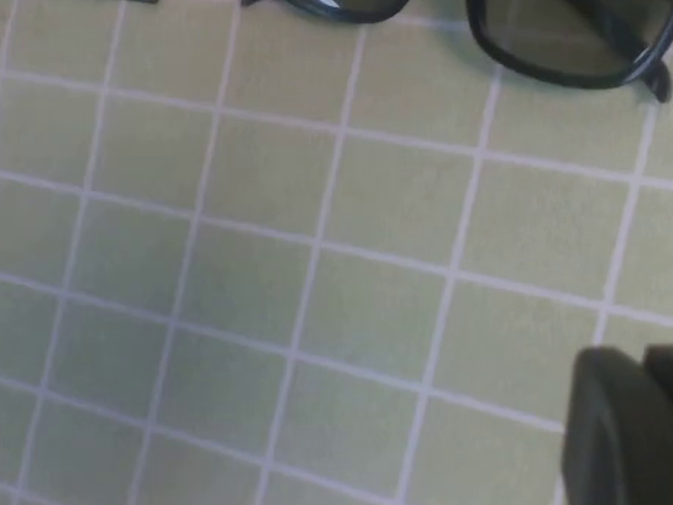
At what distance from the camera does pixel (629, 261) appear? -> 11.3 in
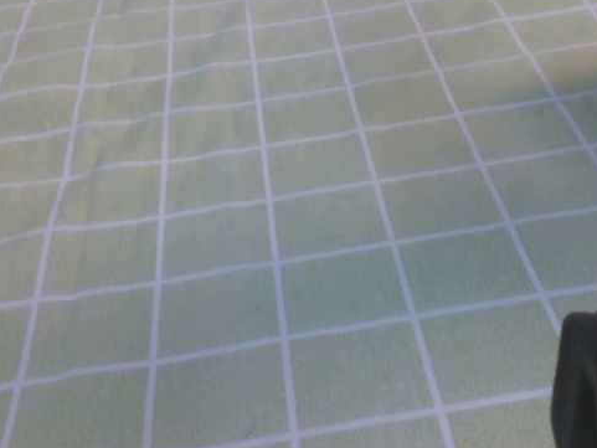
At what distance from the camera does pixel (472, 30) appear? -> 16.2 in
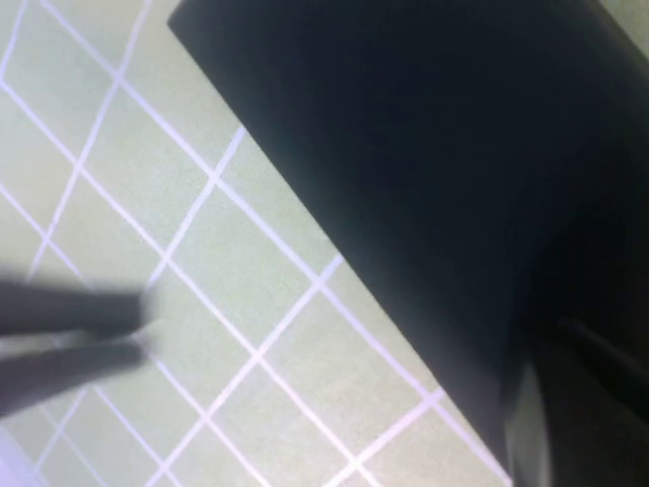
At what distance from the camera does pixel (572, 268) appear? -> 4.9 in
